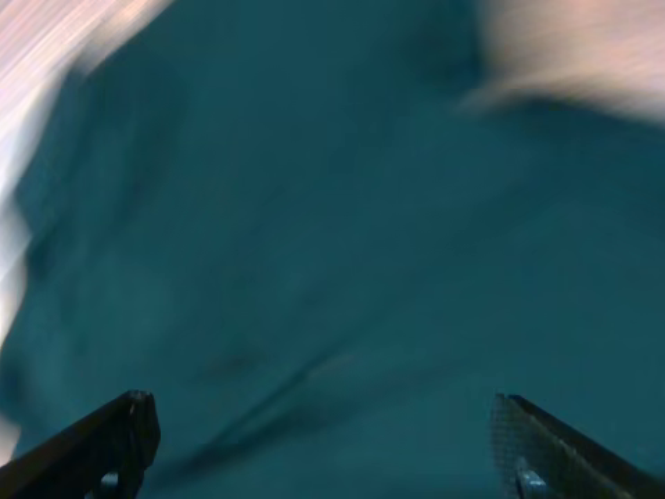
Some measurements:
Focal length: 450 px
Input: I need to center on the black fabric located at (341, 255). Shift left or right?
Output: right
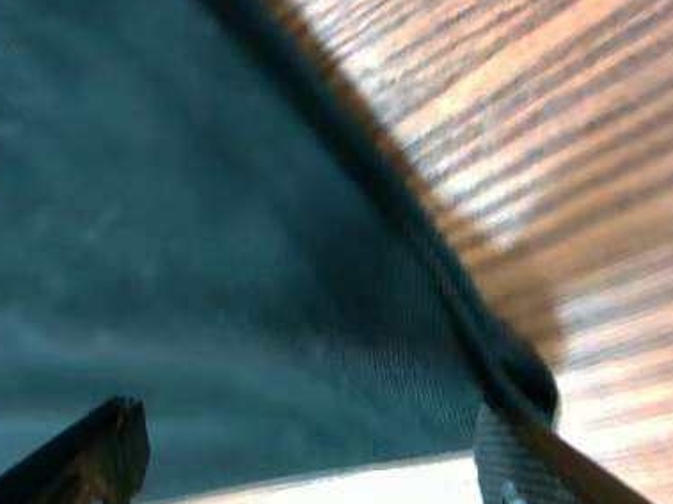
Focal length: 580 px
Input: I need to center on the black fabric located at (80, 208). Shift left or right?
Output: left
